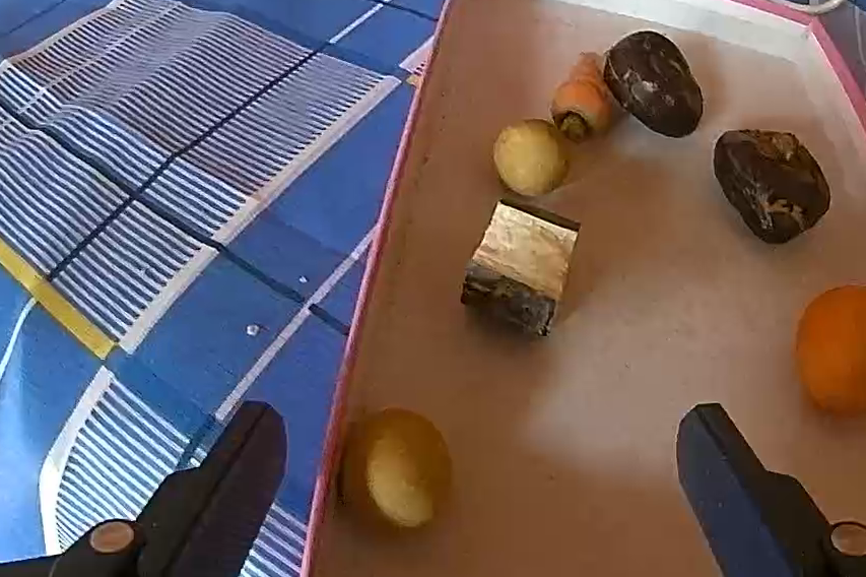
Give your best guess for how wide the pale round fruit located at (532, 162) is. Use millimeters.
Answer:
22 millimeters
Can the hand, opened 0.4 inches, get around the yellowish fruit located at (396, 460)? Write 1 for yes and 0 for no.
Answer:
0
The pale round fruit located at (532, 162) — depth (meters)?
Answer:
0.189 meters
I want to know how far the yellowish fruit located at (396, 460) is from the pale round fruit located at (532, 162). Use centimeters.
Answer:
10.2 centimeters
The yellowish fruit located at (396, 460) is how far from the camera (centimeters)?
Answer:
12.1 centimeters
